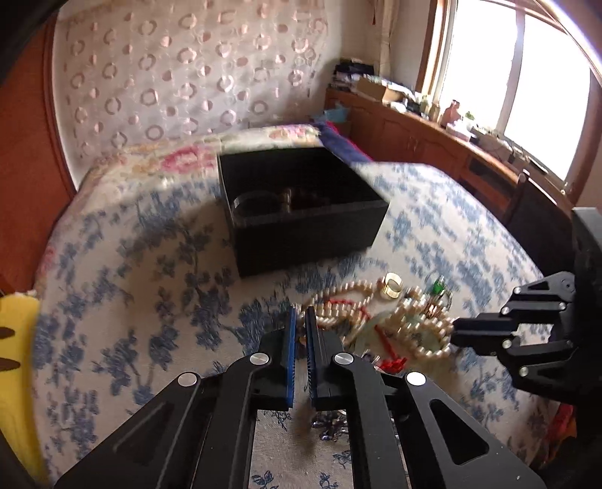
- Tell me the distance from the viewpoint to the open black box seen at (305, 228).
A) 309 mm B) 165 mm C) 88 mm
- B
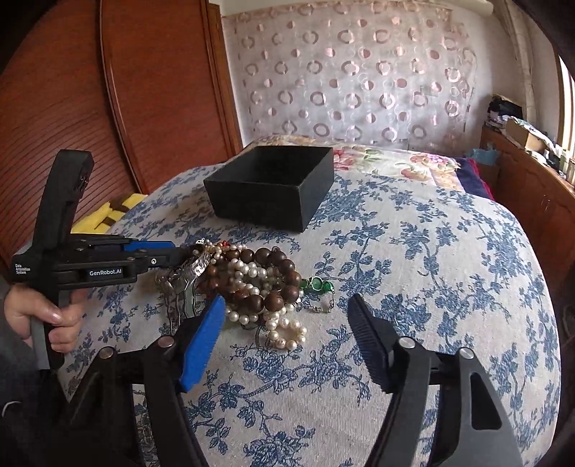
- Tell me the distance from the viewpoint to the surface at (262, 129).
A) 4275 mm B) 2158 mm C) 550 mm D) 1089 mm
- B
